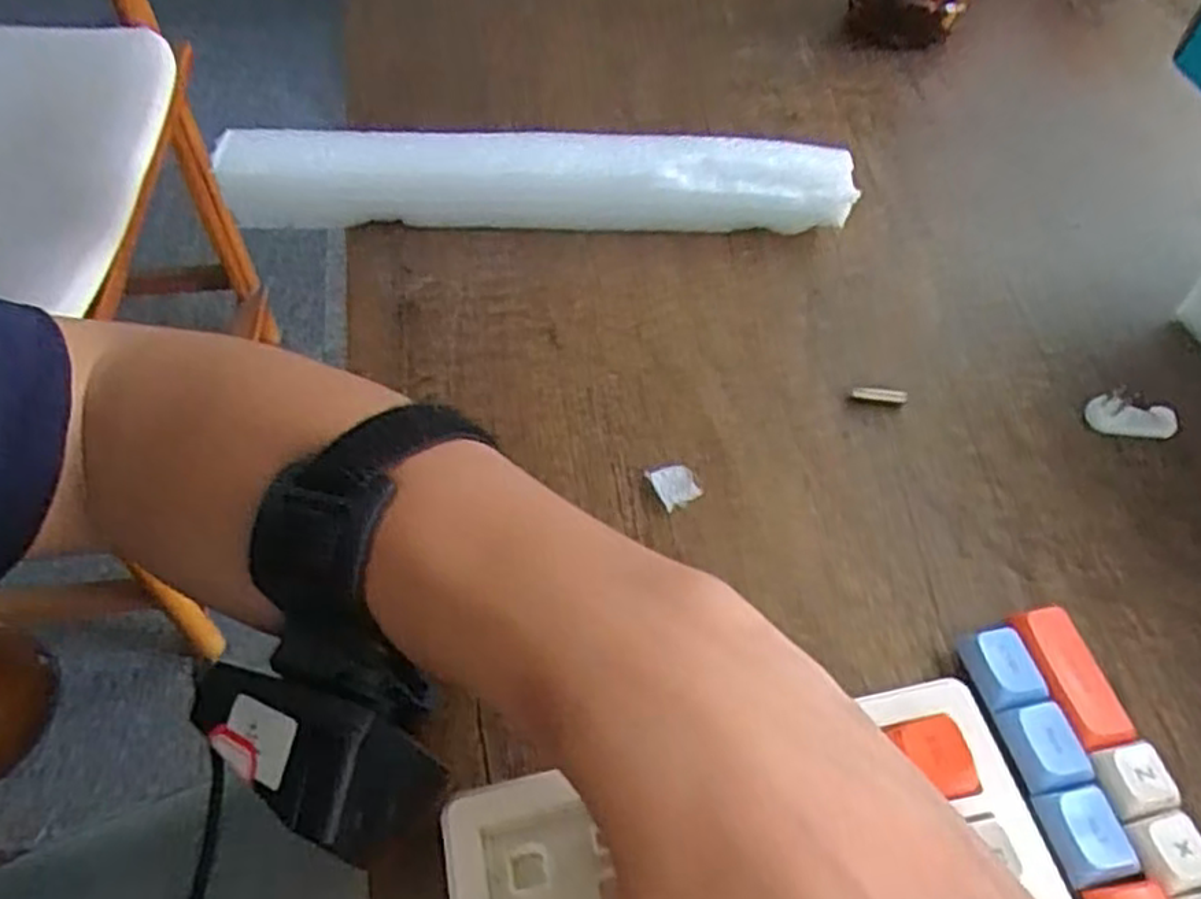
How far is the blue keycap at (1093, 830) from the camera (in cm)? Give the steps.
Endpoints: (1062, 791), (1110, 883)
True size ≈ 2.6 cm
Size in the image = √((1110 − 1062)² + (883 − 791)²) = 104 px
Focal length ≈ 870 px
Depth = focal length × true size / size in the image = 870 × 2.6 / 104 = 21.8 cm
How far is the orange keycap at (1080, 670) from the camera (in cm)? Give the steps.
Endpoints: (1032, 609), (1114, 747)
True size ≈ 4.6 cm
Size in the image = √((1114 − 1032)² + (747 − 609)²) = 161 px
Depth = focal length × true size / size in the image = 870 × 4.6 / 161 = 24.9 cm
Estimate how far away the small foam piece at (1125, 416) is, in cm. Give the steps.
Endpoints: (1084, 407), (1178, 430)
True size ≈ 3.5 cm
Size in the image = √((1178 − 1084)² + (430 − 407)²) = 97 px
Depth = focal length × true size / size in the image = 870 × 3.5 / 97 = 31.4 cm
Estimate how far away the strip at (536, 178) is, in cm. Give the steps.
Endpoints: (214, 178), (858, 187)
True size ≈ 26.9 cm
Size in the image = √((858 − 214)² + (187 − 178)²) = 644 px
Depth = focal length × true size / size in the image = 870 × 26.9 / 644 = 36.3 cm
